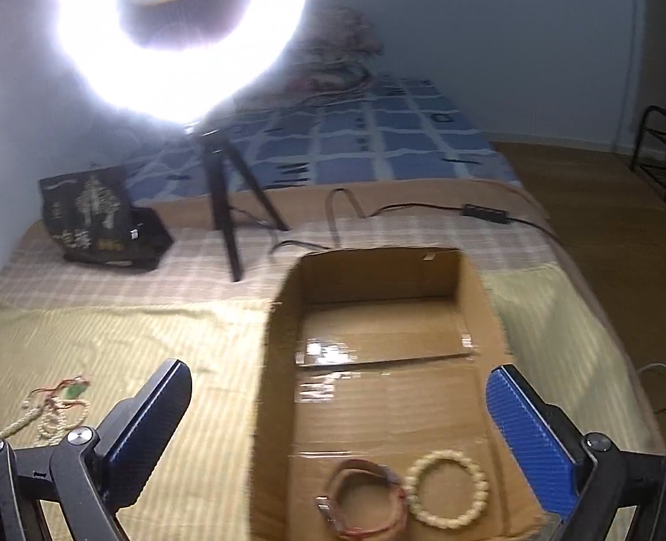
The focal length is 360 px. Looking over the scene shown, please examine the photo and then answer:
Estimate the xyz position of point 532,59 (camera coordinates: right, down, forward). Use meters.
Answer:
(0.957, -1.000, 1.291)

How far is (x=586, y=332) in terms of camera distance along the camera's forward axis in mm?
295

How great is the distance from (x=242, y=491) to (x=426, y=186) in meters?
0.50

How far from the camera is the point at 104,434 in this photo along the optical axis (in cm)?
6.9

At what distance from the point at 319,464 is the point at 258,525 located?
80mm

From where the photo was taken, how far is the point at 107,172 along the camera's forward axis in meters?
0.39

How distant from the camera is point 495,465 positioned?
219 millimetres

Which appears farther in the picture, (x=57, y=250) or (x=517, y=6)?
(x=517, y=6)

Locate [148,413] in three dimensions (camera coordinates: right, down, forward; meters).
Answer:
(-0.050, 0.039, 0.082)

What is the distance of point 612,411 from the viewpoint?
228 mm

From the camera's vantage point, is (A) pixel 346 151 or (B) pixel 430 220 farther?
(A) pixel 346 151

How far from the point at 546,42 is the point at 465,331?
1.70 m

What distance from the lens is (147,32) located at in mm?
283

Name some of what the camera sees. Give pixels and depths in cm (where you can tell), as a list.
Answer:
- cream bead bracelet (446,490)
- brown-strapped watch (362,499): 21.6 cm

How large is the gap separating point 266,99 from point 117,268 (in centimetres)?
81.3

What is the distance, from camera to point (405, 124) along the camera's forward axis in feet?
2.89

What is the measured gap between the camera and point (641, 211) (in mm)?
1047
